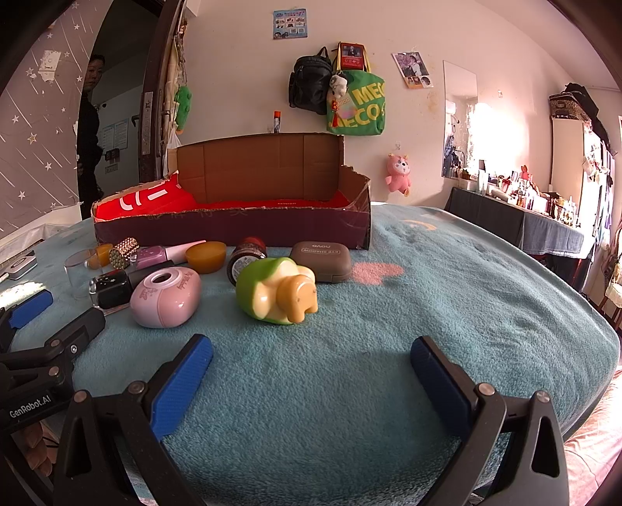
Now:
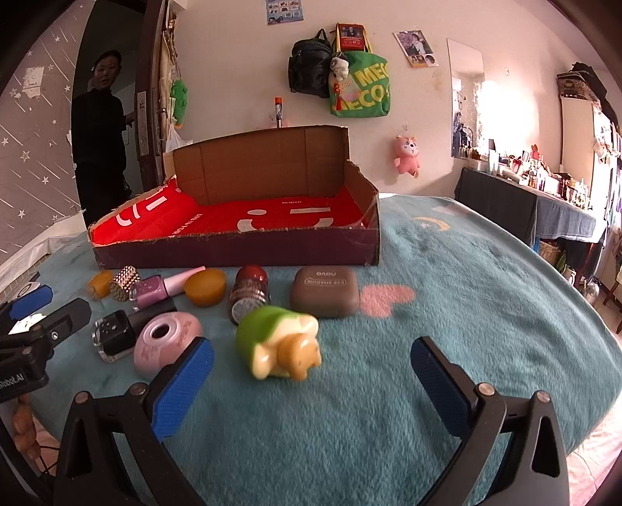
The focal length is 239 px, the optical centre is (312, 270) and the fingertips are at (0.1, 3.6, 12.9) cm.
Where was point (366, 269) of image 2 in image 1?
[358, 251]
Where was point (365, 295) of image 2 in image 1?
[357, 269]
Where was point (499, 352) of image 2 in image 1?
[488, 316]
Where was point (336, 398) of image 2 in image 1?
[332, 342]
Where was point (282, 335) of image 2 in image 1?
[282, 276]
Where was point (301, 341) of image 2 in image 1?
[301, 282]
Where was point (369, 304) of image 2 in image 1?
[361, 275]
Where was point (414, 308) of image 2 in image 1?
[404, 279]
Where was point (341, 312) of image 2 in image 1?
[335, 276]
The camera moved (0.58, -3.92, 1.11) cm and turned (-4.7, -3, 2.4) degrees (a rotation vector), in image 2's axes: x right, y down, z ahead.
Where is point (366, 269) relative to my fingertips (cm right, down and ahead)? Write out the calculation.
In image 1: (358, 251)
Lens distortion: small
Without the rotation = (358, 251) rotated by (4.7, 3, -2.4) degrees = (370, 229)
Disparity in y = 229 - 269 = -40 px
Pixels from centre = 229 - 270 = -41 px
Depth = (focal length * move down - pixels from centre * move ahead) / disparity = (239 * (-3.92) - (-41) * 1.11) / (-40) = (-936.88 - (-45.51)) / (-40) = -891.37 / (-40) = 22.3 cm
Right of the camera ~ 5.2 cm
Down from the camera ~ -0.1 cm
Offset = (right, down, depth) - fingertips = (5.2, -0.1, 22.3) - (0.1, 3.6, 12.9) = (5.1, -3.7, 9.4) cm
Is that point where the fingertips would close? no
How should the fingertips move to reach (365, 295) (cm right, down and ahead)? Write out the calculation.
In image 1: (357, 269)
Lens distortion: small
Without the rotation = (357, 269) rotated by (4.7, 3, -2.4) degrees = (370, 247)
Disparity in y = 247 - 295 = -48 px
Pixels from centre = 247 - 270 = -23 px
Depth = (focal length * move down - pixels from centre * move ahead) / disparity = (239 * (-3.92) - (-23) * 1.11) / (-48) = (-936.88 - (-25.53)) / (-48) = -911.35 / (-48) = 19.0 cm
Right of the camera = (x - centre x) * depth / focal length = (365 - 312) * 19.0 / 239 = 4.2 cm
Down from the camera = (y - centre y) * depth / focal length = (295 - 270) * 19.0 / 239 = 2.0 cm
Offset = (right, down, depth) - fingertips = (4.2, 2.0, 19.0) - (0.1, 3.6, 12.9) = (4.1, -1.6, 6.1) cm
Is that point where the fingertips would close? no
